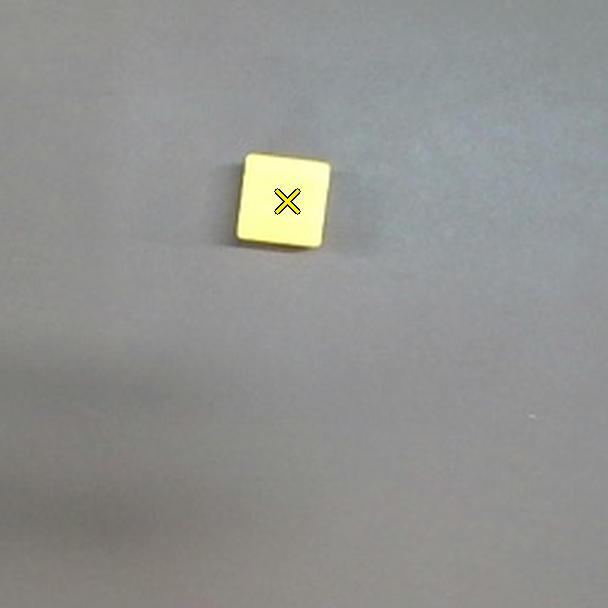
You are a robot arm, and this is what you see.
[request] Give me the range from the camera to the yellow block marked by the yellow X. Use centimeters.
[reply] 54.1 cm.
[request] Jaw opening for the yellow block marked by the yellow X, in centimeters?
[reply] 5.4 cm.
